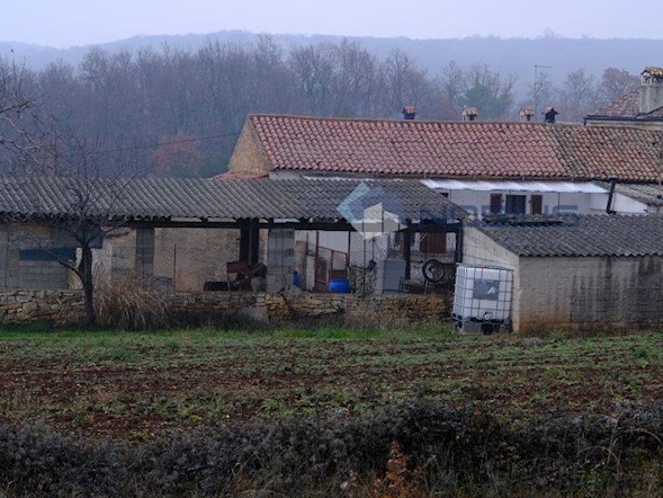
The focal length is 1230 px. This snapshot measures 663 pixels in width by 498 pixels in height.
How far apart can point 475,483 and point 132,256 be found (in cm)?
2470

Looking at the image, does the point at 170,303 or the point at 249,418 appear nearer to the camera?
the point at 249,418

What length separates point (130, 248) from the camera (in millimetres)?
34030

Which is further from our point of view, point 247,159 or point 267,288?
point 247,159

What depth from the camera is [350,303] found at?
28531mm

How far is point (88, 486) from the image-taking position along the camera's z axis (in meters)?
9.76

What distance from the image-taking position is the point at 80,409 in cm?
1426

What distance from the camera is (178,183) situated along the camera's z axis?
106 ft

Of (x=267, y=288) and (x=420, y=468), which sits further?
(x=267, y=288)

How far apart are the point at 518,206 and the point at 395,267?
12.1 meters

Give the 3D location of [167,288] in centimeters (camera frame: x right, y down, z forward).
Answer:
(-387, 94, 2969)

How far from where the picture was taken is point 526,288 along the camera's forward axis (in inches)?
1035

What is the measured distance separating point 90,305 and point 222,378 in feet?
34.5

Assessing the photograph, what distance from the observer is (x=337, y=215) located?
30148 mm

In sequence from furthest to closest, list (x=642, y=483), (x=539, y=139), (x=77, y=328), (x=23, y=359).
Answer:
(x=539, y=139), (x=77, y=328), (x=23, y=359), (x=642, y=483)

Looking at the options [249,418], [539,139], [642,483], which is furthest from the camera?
[539,139]

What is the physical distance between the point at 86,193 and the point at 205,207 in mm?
2850

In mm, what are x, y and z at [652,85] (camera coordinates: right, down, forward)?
(13891, -7104, 51970)

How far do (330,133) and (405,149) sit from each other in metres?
2.68

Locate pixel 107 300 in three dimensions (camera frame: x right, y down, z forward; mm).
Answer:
(-4878, 1113, 27566)

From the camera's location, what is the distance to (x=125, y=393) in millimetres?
15880

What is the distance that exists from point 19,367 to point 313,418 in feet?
30.3

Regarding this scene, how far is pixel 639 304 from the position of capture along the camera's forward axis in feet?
88.2
